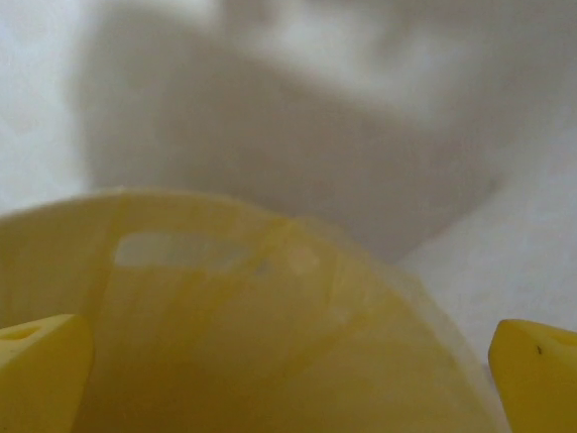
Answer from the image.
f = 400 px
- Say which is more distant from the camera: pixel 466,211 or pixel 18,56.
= pixel 466,211
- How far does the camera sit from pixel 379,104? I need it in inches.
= 10.5
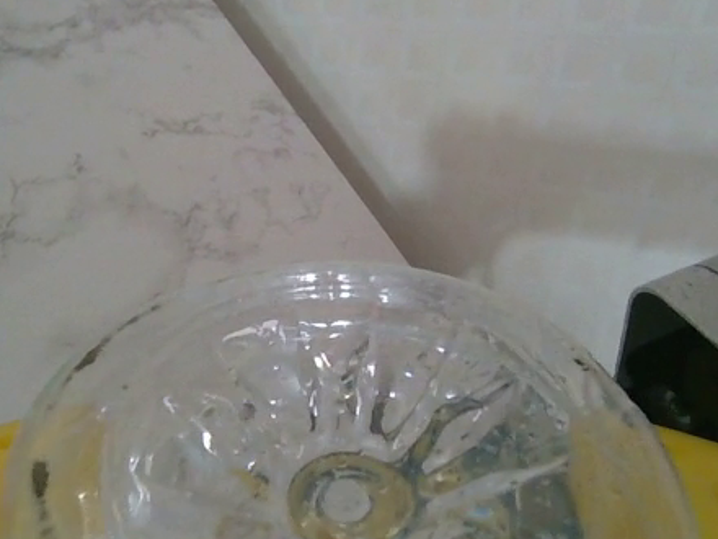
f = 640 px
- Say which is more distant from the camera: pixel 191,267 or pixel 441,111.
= pixel 441,111
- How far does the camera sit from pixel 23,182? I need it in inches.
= 14.8
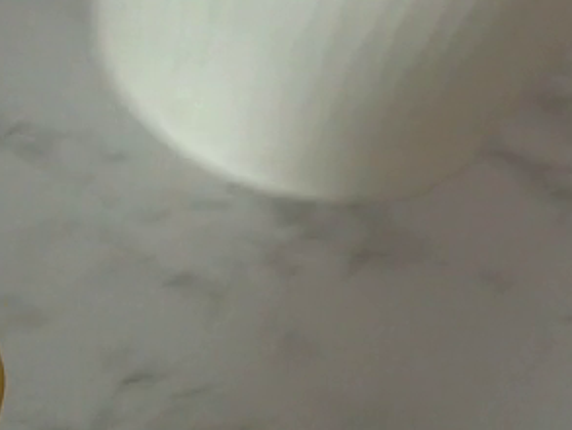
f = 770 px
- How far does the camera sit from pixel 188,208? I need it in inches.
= 13.1
